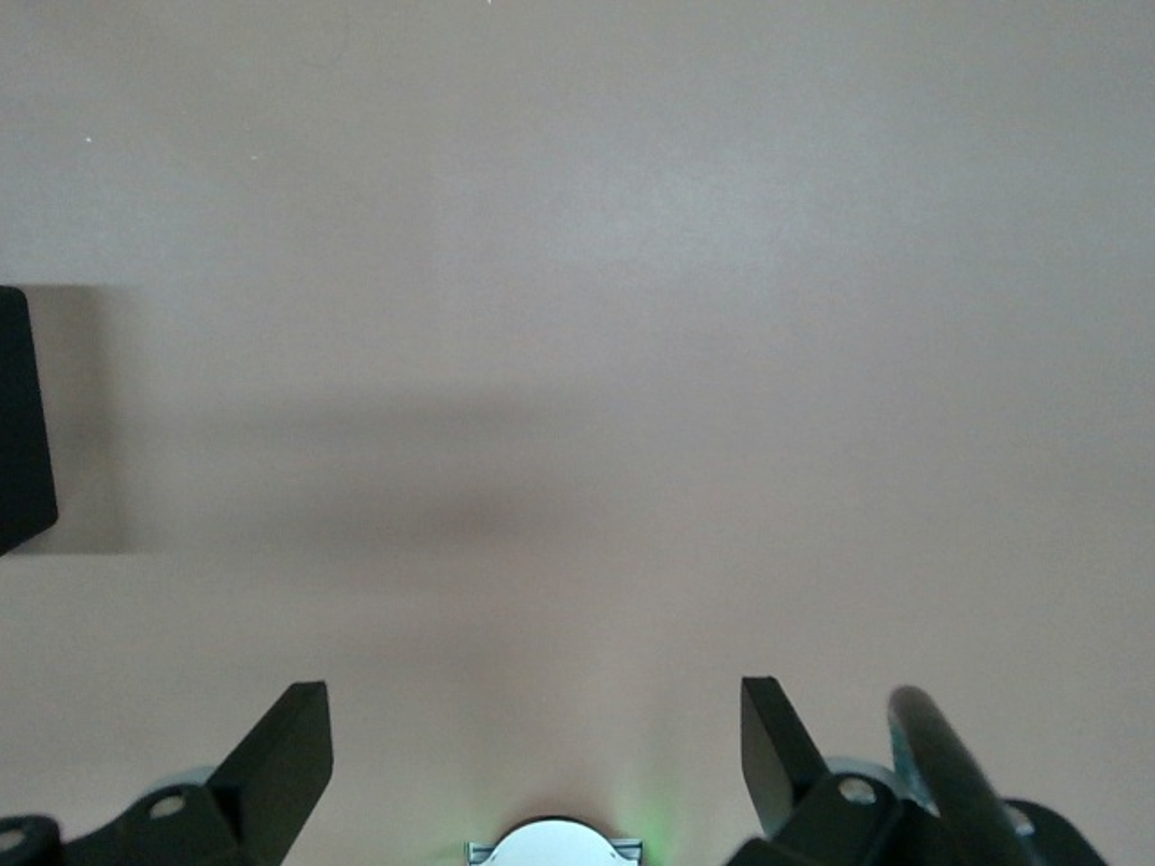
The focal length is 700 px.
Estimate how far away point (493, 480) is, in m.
0.660
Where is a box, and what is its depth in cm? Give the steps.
Pixel: (18, 424)
Endpoints: (29, 313), (29, 540)
Span in the image = 540 - 313 = 227 px
Physical span ≈ 20.4 cm
Distance from the camera = focal length × physical span / span in the image = 700 × 20.4 / 227 = 62.9 cm
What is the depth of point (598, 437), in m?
0.652
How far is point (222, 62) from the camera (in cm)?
58.3
